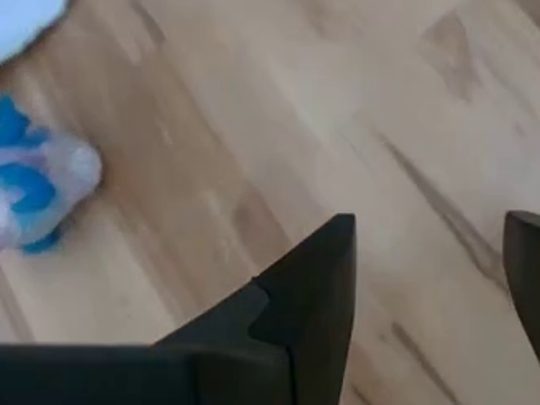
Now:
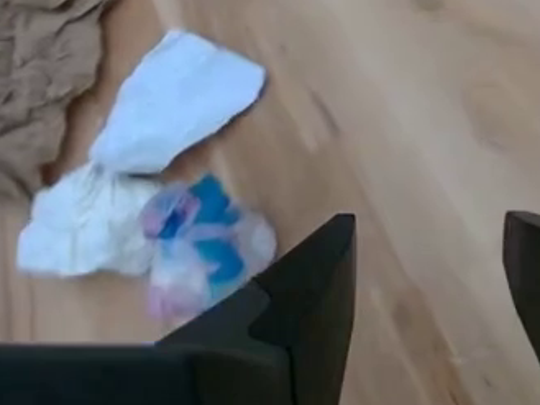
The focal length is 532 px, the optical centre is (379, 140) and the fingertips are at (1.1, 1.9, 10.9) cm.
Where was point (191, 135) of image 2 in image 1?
out of view
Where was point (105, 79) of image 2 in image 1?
out of view
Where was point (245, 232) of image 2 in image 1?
[58, 155]
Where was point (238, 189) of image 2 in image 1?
[53, 111]
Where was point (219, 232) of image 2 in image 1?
[18, 156]
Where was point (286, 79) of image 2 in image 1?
out of view
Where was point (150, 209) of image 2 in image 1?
out of view
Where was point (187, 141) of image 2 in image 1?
out of view
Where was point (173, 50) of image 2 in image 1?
out of view
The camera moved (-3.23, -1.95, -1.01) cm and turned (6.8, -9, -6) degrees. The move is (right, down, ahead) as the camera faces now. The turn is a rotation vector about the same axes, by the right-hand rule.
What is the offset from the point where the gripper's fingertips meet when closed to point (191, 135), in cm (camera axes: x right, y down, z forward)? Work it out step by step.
Same point in image 1: out of view, so can't triangulate
Depth by eye ≈ 25.6 cm
Right of the camera = (x - centre x) * depth / focal length = (191 - 379) * 25.6 / 532 = -9.0 cm
Down from the camera = (y - centre y) * depth / focal length = (135 - 140) * 25.6 / 532 = -0.2 cm
Offset = (right, down, depth) - fingertips = (-9.0, -0.2, 25.6) - (1.1, 1.9, 10.9) = (-10.1, -2.1, 14.7) cm
If I closed now, would that point be between the fingertips? no
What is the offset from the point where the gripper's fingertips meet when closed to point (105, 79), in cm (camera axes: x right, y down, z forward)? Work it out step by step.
Same point in image 1: out of view, so can't triangulate
Depth by eye ≈ 29.5 cm
Right of the camera = (x - centre x) * depth / focal length = (105 - 379) * 29.5 / 532 = -15.2 cm
Down from the camera = (y - centre y) * depth / focal length = (79 - 140) * 29.5 / 532 = -3.4 cm
Offset = (right, down, depth) - fingertips = (-15.2, -3.4, 29.5) - (1.1, 1.9, 10.9) = (-16.3, -5.3, 18.6) cm
If I closed now, would that point be between the fingertips? no
